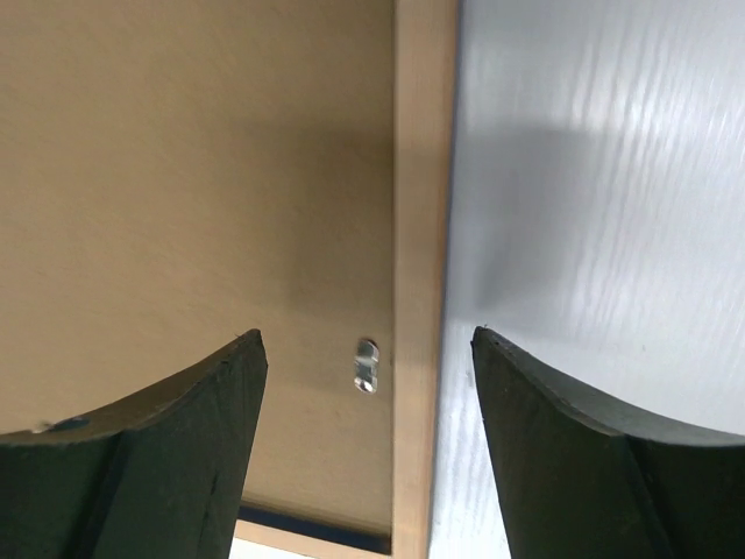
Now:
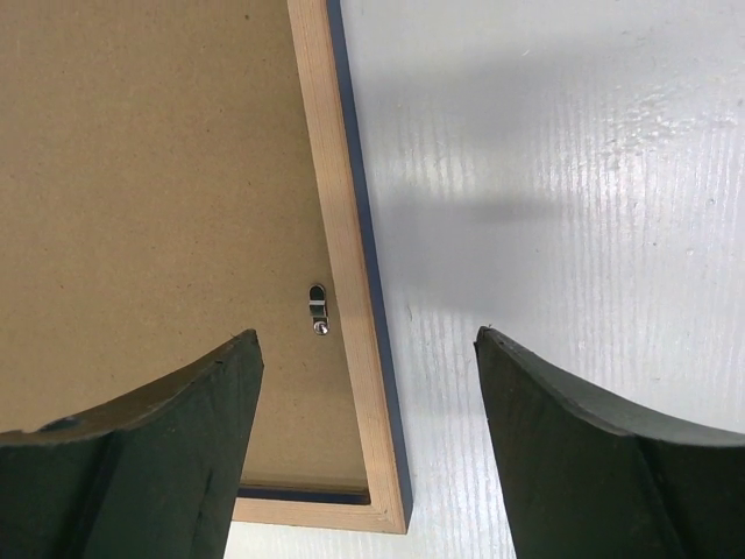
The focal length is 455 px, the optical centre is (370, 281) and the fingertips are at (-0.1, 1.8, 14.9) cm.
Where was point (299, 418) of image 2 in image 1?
[323, 460]
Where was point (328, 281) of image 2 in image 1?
[383, 337]
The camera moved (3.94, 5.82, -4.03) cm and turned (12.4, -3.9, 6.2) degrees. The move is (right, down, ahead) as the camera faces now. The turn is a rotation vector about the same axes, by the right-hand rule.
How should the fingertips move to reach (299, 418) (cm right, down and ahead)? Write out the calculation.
Match in image 1: (323, 460)
Lens distortion: small
With the camera's turn undone = (323, 460) rotated by (-12.4, 3.9, -6.2) degrees = (378, 588)
Parallax in y = 588 - 418 = 170 px
Pixels from centre = 588 - 281 = 307 px
Depth = (focal length · move down - pixels from centre · move ahead) / parallax = (455 · 5.82 - 307 · (-4.03)) / 170 = (2648.1 - (-1237.21)) / 170 = 3885.31 / 170 = 22.9 cm
Right of the camera = (x - centre x) · depth / focal length = (299 - 370) · 22.9 / 455 = -3.6 cm
Down from the camera = (y - centre y) · depth / focal length = (418 - 281) · 22.9 / 455 = 6.9 cm
Offset = (right, down, depth) - fingertips = (-3.6, 6.9, 22.9) - (-0.1, 1.8, 14.9) = (-3.5, 5.1, 8.0) cm
If I closed now, would that point be between the fingertips? no
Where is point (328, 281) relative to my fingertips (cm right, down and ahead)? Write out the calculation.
Match in image 1: (383, 337)
Lens distortion: small
With the camera's turn undone = (383, 337) rotated by (-12.4, 3.9, -6.2) degrees = (428, 438)
Parallax in y = 438 - 281 = 157 px
Pixels from centre = 438 - 281 = 157 px
Depth = (focal length · move down - pixels from centre · move ahead) / parallax = (455 · 5.82 - 157 · (-4.03)) / 157 = (2648.1 - (-632.71)) / 157 = 3280.81 / 157 = 20.9 cm
Right of the camera = (x - centre x) · depth / focal length = (328 - 370) · 20.9 / 455 = -1.9 cm
Down from the camera = (y - centre y) · depth / focal length = (281 - 281) · 20.9 / 455 = 0.0 cm
Offset = (right, down, depth) - fingertips = (-1.9, 0.0, 20.9) - (-0.1, 1.8, 14.9) = (-1.8, -1.8, 6.0) cm
If I closed now, would that point be between the fingertips? no
